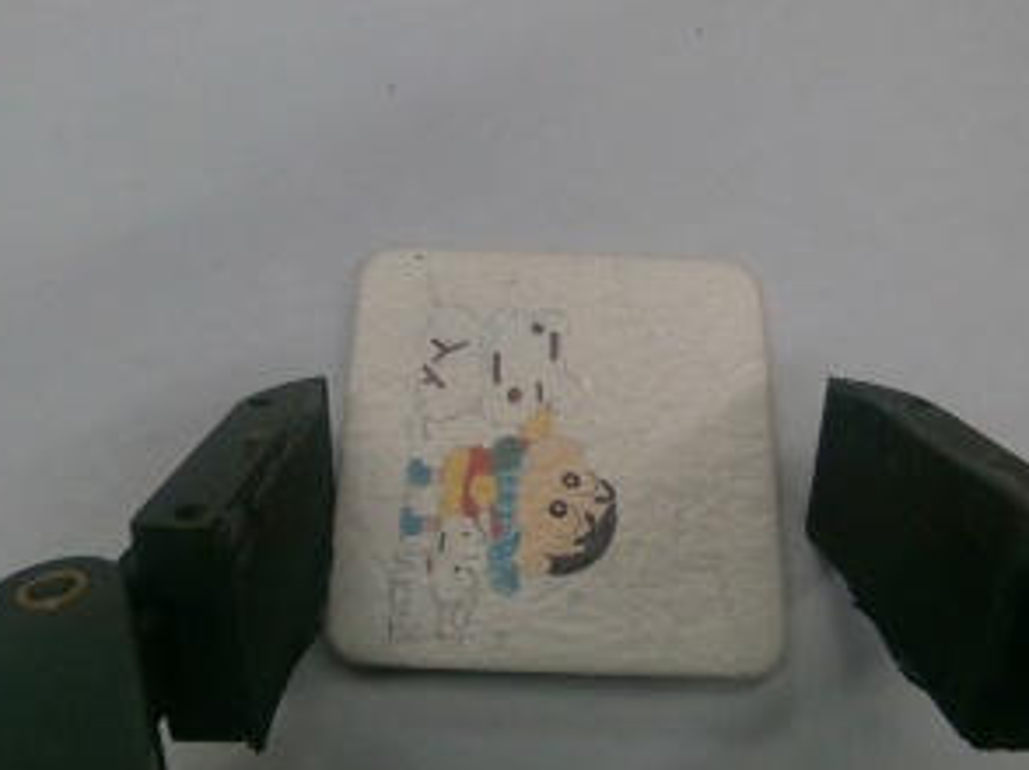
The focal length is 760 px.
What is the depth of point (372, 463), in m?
0.090
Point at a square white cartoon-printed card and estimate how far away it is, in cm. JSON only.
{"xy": [561, 533], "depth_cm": 8.7}
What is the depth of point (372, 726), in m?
0.097
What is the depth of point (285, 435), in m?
0.078
